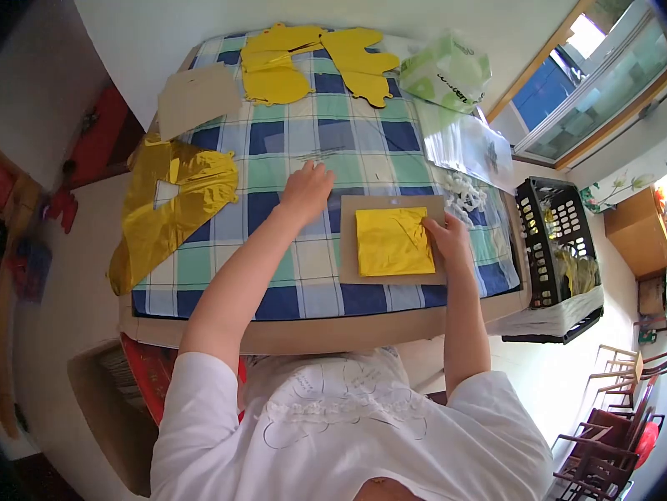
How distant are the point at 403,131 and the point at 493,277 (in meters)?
0.384

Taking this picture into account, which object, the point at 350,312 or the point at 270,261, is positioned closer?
the point at 270,261

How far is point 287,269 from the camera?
1.411ft

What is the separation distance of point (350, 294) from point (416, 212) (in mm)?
193

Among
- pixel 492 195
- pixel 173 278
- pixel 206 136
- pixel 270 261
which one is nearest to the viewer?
pixel 270 261

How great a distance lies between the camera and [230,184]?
44.7 centimetres

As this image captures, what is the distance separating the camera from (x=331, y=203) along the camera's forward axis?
470 millimetres

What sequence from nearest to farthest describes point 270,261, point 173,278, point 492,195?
point 270,261 < point 173,278 < point 492,195

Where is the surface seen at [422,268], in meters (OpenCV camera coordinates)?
(0.153, 0.031, 0.421)

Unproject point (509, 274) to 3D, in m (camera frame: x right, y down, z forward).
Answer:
(0.396, 0.054, 0.478)

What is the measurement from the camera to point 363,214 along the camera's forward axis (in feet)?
1.468

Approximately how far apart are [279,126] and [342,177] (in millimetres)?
181

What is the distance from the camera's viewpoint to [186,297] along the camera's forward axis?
0.393m

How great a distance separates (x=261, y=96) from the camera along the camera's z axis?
20.21 inches

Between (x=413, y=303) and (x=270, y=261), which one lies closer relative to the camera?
(x=270, y=261)

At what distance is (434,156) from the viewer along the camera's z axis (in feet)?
1.654

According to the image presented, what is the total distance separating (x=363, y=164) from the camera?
49.6 cm

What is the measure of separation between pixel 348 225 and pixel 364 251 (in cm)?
6.1

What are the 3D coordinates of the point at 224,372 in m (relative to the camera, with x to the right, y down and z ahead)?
(-0.117, 0.129, 0.234)

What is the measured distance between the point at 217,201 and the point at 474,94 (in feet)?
1.937

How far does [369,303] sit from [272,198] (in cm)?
25.7

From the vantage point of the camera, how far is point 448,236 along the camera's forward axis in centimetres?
39.2

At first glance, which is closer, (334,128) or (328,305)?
(328,305)
